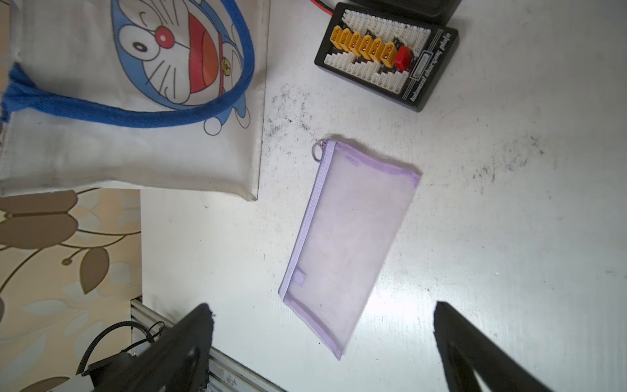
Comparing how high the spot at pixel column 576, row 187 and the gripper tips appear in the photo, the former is higher.
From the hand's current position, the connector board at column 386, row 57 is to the right.
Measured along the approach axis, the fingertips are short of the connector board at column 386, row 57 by 19 centimetres.
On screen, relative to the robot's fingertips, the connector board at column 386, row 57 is higher.
